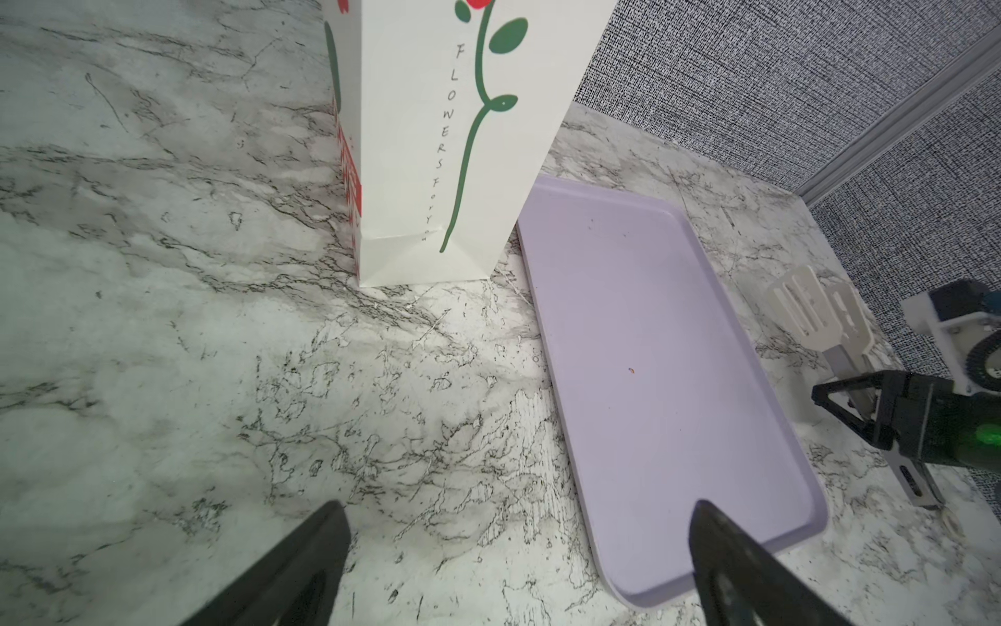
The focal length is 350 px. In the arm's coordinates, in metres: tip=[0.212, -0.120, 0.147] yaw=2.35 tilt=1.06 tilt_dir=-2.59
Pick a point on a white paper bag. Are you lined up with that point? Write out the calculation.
White paper bag: pixel (432, 135)
Where the gripper would land if it went straight down: (419, 537)
Offset right in the picture ≈ -0.037 m (as if seen from straight overhead; perspective puts the point's pixel right of the landing spot)
Offset up in the picture ≈ 0.170 m
Picture right, in the arm's axes = (cos(yaw), sin(yaw)) = (cos(2.35), sin(2.35)) = (-0.703, 0.711)
Picture up, in the arm's axes = (-sin(yaw), cos(yaw)) = (-0.711, -0.703)
Move = offset right * picture right + offset up * picture up = -0.037 * (-0.703, 0.711) + 0.170 * (-0.711, -0.703) = (-0.095, -0.146) m
Target = tip + move = (0.212, -0.120) + (-0.095, -0.146) = (0.117, -0.266) m
Length of the move = sqrt((-0.095)^2 + (-0.146)^2) = 0.174 m
Lined up (within 0.02 m)? 0.174 >= 0.02, so no
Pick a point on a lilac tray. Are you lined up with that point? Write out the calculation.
Lilac tray: pixel (650, 351)
Where the gripper would land if it went straight down: (419, 537)
Offset right in the picture ≈ 0.206 m
Offset up in the picture ≈ 0.151 m
Picture right, in the arm's axes = (cos(yaw), sin(yaw)) = (cos(2.35), sin(2.35)) = (-0.703, 0.711)
Picture up, in the arm's axes = (-sin(yaw), cos(yaw)) = (-0.711, -0.703)
Move = offset right * picture right + offset up * picture up = 0.206 * (-0.703, 0.711) + 0.151 * (-0.711, -0.703) = (-0.252, 0.040) m
Target = tip + move = (0.212, -0.120) + (-0.252, 0.040) = (-0.040, -0.080) m
Length of the move = sqrt((-0.252)^2 + 0.040^2) = 0.255 m
Lined up (within 0.02 m)? 0.255 >= 0.02, so no
